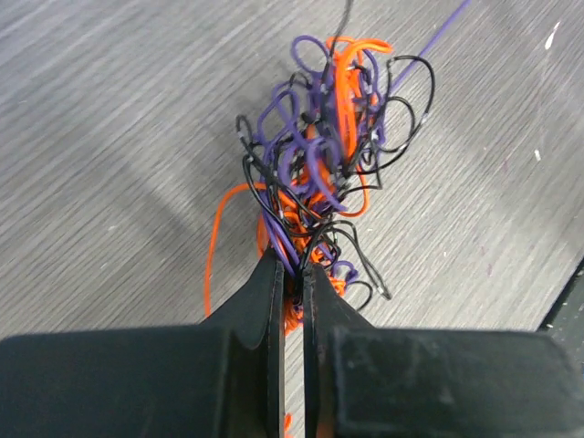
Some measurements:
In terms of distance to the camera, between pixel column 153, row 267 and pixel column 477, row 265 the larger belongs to pixel column 477, row 265.
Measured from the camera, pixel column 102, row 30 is 17 centimetres away.
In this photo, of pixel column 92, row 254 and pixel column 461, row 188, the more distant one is pixel column 461, row 188.
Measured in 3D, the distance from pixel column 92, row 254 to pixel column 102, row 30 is 9 centimetres.
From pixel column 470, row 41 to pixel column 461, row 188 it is 10 centimetres.
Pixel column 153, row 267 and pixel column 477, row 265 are 20 centimetres apart.
